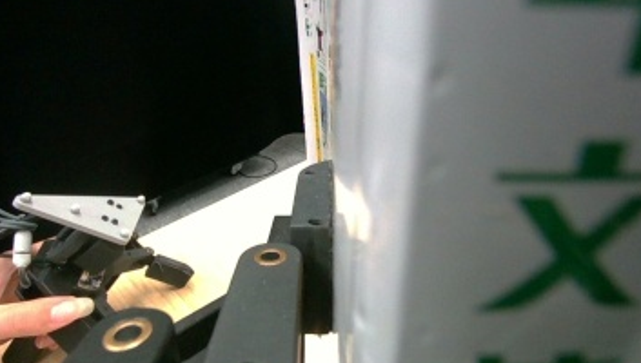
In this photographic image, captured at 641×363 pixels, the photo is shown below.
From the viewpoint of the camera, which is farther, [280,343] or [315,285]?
[315,285]

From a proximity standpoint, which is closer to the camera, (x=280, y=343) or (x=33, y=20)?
(x=280, y=343)

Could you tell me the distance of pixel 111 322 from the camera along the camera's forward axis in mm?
69

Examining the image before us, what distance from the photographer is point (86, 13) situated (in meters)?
1.086

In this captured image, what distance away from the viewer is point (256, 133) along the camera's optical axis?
5.537 ft

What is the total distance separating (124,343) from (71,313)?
254 millimetres

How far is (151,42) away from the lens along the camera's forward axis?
123.7 cm

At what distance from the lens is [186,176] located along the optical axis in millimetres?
1556

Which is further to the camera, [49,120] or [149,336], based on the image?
[49,120]

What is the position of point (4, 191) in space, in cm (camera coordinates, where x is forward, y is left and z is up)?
(115.8, 90.9, -2.8)

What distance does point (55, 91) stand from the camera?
1124 mm

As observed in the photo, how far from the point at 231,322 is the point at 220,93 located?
1.502 metres

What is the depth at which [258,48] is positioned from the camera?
4.903 ft

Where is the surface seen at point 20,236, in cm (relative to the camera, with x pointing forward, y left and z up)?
(29.2, 21.7, -4.0)

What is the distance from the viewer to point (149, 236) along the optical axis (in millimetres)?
479

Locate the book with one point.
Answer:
(531,169)

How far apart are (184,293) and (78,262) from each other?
122 millimetres

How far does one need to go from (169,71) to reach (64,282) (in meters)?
1.160
